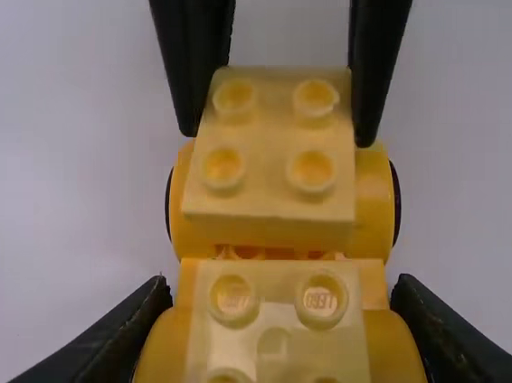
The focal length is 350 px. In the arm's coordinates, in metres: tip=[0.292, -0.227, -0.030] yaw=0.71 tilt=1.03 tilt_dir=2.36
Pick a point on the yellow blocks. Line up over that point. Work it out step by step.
Yellow blocks: at (269, 193)
Spot straight below the gripper: (274, 297)
Gap right in the picture ≈ 0.004 m
Gap up in the picture ≈ 0.010 m
Picture right, in the arm's axes = (cos(yaw), sin(yaw)) = (cos(0.71), sin(0.71)) = (0.758, 0.652)
Picture up, in the arm's axes = (-sin(yaw), cos(yaw)) = (-0.652, 0.758)
Move = gap right × picture right + gap up × picture up = 0.004 × (0.758, 0.652) + 0.010 × (-0.652, 0.758) = (-0.003, 0.010) m
New position = tip + move = (0.292, -0.227) + (-0.003, 0.010) = (0.289, -0.217) m
Distance to move = √((-0.003)² + 0.010²) = 0.010 m
Lined up before moving (within 0.02 m)? 0.010 < 0.02, so yes
